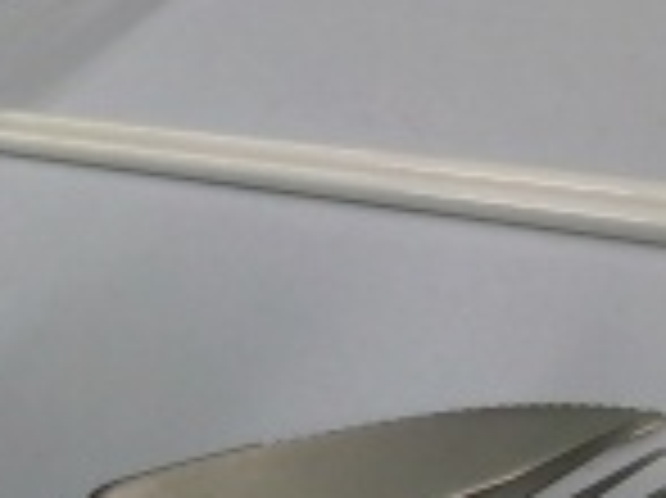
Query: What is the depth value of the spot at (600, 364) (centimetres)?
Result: 18.3 cm
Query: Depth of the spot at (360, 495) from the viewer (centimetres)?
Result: 16.1 cm
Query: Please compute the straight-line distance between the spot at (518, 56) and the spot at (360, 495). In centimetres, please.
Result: 12.3 cm
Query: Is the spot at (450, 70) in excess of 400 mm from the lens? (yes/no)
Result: no
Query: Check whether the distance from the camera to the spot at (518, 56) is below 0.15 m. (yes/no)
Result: no
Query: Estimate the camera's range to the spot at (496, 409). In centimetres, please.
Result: 17.4 cm
